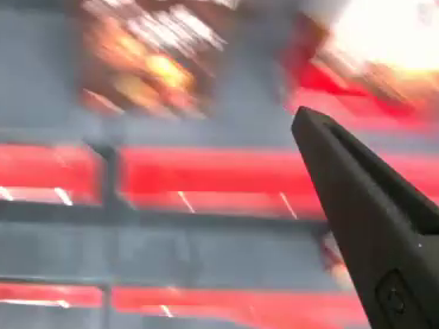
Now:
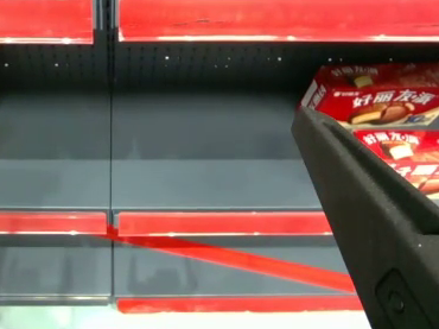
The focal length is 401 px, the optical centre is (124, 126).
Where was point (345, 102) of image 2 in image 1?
hidden
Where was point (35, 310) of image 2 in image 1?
out of view
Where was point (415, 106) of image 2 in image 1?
hidden
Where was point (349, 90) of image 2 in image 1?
hidden
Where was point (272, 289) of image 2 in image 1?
out of view
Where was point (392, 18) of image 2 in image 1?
hidden
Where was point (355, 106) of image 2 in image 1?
hidden
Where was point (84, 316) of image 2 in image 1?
out of view
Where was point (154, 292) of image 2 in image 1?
out of view
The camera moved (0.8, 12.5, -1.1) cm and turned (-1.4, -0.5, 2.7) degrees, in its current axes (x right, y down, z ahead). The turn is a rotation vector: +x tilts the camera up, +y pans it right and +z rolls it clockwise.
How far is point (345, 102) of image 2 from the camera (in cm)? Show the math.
In image 1: hidden, so can't triangulate
Depth by eye ≈ 68.3 cm
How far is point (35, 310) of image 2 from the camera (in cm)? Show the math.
In image 1: out of view, so can't triangulate
Depth by eye ≈ 99.0 cm
